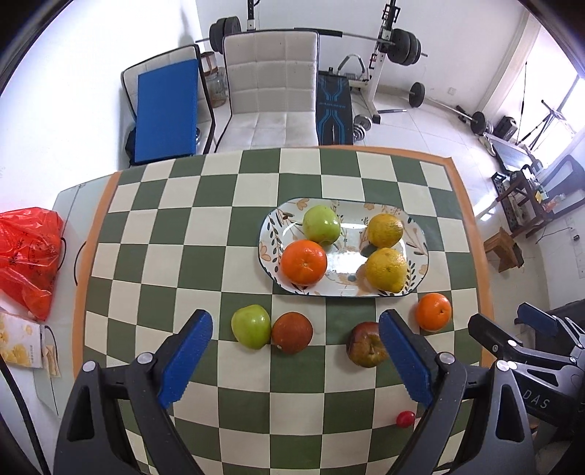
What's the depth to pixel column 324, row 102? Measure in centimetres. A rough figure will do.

132 cm

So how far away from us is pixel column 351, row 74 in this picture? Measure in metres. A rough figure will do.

1.52 m

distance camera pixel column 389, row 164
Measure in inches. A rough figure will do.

17 in

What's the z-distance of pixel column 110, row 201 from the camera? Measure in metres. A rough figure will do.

0.38 m

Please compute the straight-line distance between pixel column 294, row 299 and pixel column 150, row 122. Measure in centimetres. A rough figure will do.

92 cm

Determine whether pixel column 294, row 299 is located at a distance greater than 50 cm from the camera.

no

